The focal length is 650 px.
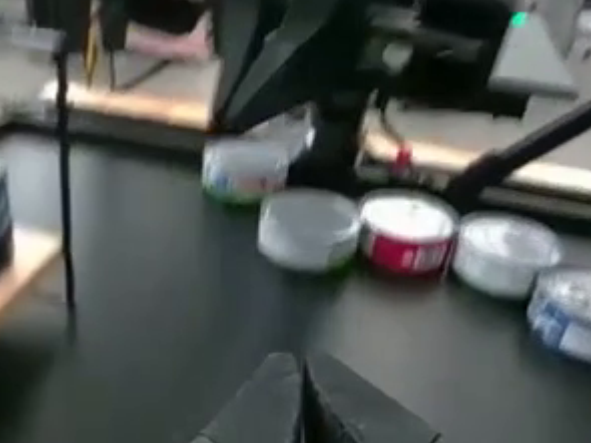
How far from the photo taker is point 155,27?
341mm

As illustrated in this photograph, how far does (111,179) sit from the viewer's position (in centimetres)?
63.5

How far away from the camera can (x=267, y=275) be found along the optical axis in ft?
1.695

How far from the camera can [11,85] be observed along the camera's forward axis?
3333 mm

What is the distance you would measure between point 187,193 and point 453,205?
0.266 metres

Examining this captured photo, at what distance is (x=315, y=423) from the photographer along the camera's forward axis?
0.287 ft

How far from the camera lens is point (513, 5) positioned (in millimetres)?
280

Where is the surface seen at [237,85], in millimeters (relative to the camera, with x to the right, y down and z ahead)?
(-25, -56, 273)

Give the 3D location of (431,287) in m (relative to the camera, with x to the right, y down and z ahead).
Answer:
(0.108, 0.054, 0.530)

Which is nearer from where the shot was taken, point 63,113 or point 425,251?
point 63,113

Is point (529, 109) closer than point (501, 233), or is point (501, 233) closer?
point (501, 233)

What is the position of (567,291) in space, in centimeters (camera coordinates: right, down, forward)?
(20.0, 5.3, 49.4)

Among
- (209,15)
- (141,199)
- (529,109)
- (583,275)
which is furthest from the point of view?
(529,109)

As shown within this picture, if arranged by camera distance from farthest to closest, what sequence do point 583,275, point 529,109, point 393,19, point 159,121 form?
point 529,109 > point 159,121 > point 583,275 > point 393,19

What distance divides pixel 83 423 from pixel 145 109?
0.515 metres

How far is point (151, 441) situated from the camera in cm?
34.7

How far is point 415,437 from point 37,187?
0.587 metres

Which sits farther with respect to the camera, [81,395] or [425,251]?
[425,251]

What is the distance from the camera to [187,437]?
0.354 metres

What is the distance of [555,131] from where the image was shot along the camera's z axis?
63.5 centimetres

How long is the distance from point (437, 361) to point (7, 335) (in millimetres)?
290

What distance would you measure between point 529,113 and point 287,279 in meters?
0.605

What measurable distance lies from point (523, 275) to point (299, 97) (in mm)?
303
